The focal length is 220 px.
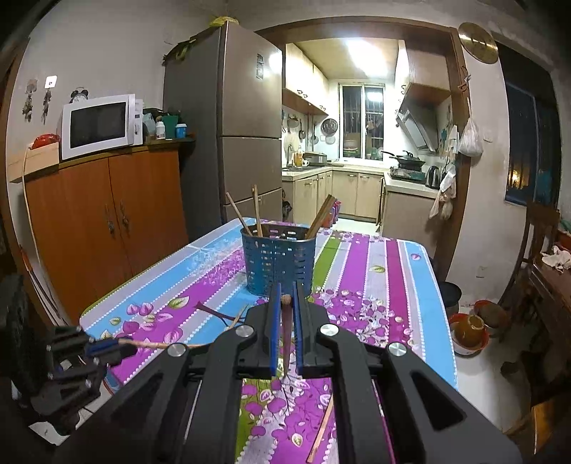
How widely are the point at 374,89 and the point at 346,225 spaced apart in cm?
238.5

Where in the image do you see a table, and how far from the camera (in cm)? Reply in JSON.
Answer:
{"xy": [403, 286], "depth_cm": 47.8}

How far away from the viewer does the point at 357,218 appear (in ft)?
10.74

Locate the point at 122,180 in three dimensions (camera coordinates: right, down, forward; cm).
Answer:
(-72.8, -24.3, 74.5)

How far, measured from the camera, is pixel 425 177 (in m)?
1.85

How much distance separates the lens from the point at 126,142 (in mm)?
686

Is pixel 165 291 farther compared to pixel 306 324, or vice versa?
pixel 165 291

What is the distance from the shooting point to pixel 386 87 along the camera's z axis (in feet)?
8.86

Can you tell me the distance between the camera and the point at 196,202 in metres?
1.17

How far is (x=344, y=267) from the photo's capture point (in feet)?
1.87

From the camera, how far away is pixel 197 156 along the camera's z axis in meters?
1.07

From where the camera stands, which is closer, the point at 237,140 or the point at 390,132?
the point at 237,140

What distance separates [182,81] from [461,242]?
2.12m

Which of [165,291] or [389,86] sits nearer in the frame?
[165,291]

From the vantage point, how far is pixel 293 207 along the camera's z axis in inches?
78.96

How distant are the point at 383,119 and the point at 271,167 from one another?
2797 mm

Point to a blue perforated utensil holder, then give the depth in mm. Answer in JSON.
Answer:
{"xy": [278, 262], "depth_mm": 423}

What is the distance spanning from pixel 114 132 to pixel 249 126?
0.72m

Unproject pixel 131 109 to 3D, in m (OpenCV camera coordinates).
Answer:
(-0.663, -0.537, 0.639)
